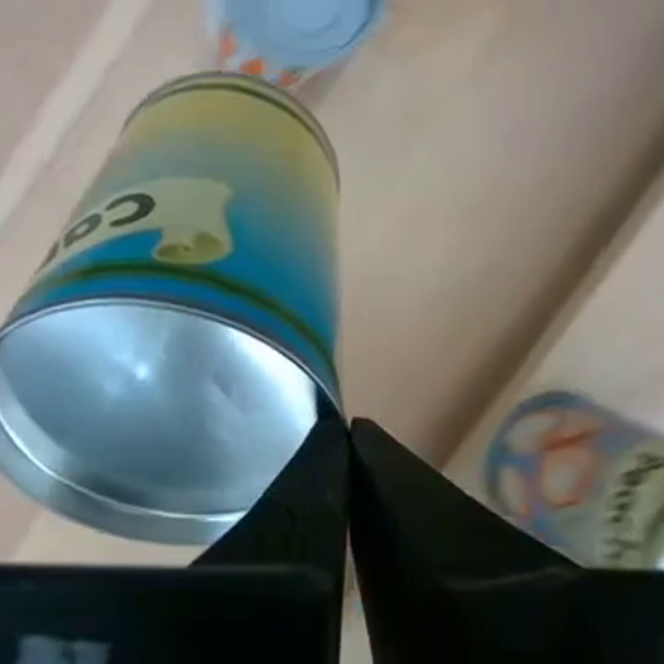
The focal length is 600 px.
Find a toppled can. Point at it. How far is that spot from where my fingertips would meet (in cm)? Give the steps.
Where the fingertips would meet: at (341, 442), depth: about 11.0 cm
Toppled can: at (152, 390), depth: about 11.9 cm
Forward = object depth - fingertip depth = 11.9 - 11.0 = 0.9 cm
Right of the fingertips: about -3.7 cm
Down from the fingertips: about -0.9 cm
Distance = sqrt(forward^2 + right^2 + down^2) = sqrt(0.9^2 + (-3.7)^2 + (-0.9)^2) = 3.9 cm
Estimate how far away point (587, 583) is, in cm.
3.5
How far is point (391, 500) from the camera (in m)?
0.07
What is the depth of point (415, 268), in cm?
29.6
